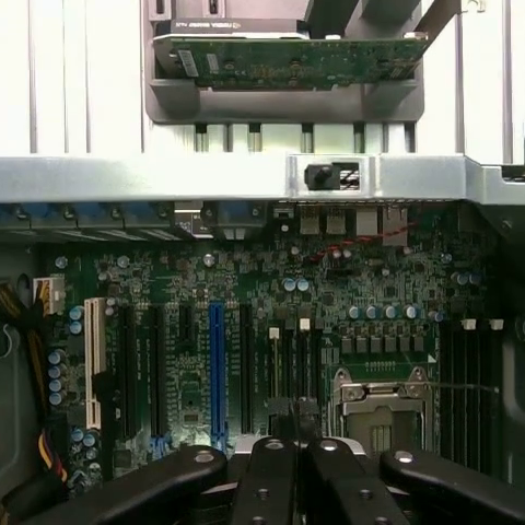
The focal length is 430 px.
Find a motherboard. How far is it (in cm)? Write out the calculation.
Location: (188, 341)
Edge pixels: (48, 367), (487, 314)
Apparent size = sqrt((487 - 48)**2 + (367 - 314)**2) = 442 px
True size ~ 31.0 cm
Distance = focal length * true size / apparent size = 430 * 31.0 / 442 = 30.2 cm
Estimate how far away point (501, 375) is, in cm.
31.5
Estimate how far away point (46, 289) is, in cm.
26.9
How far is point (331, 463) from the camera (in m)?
0.10
